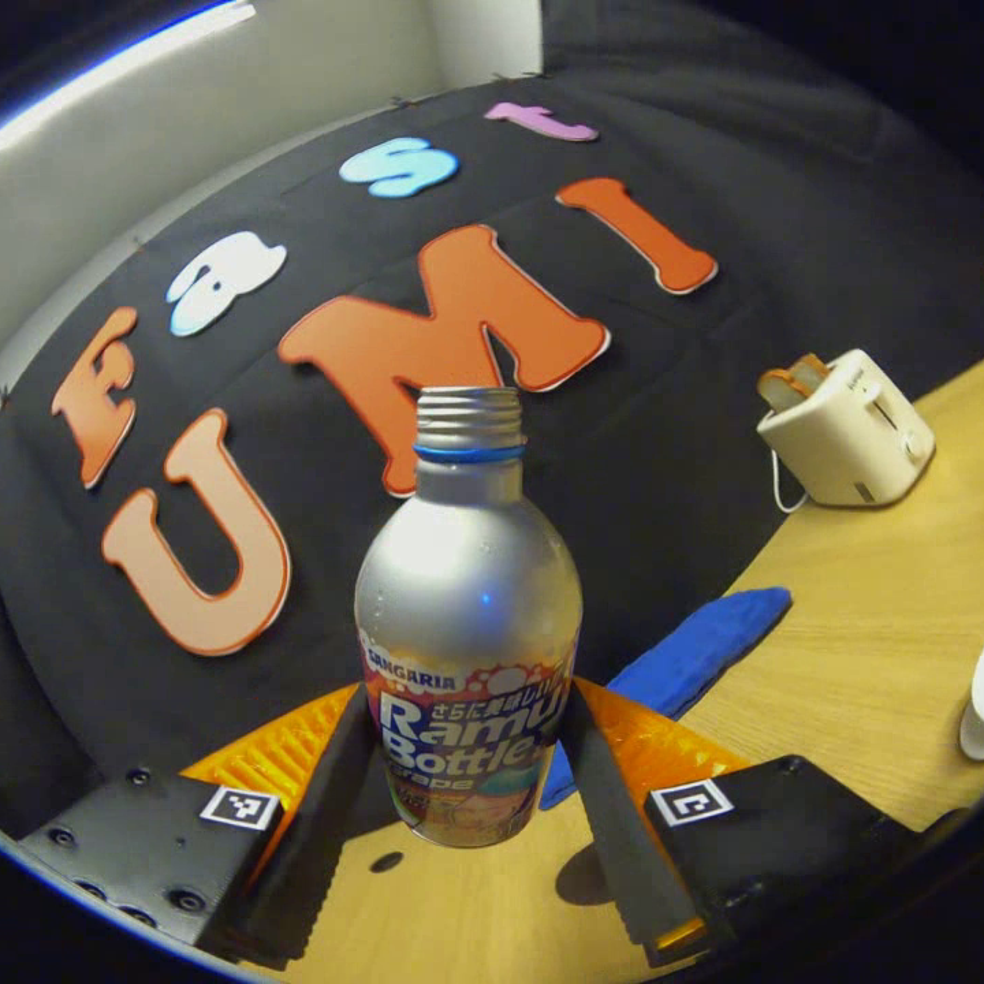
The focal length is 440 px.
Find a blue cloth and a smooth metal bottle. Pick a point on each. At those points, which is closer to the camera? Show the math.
Blue cloth: at (670, 674), depth: about 34.9 cm
Smooth metal bottle: at (470, 592), depth: about 8.8 cm
Comparison: 8.8 < 34.9
Closer to the camera: smooth metal bottle
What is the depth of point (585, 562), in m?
0.45
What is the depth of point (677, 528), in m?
0.47
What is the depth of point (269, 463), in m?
0.44
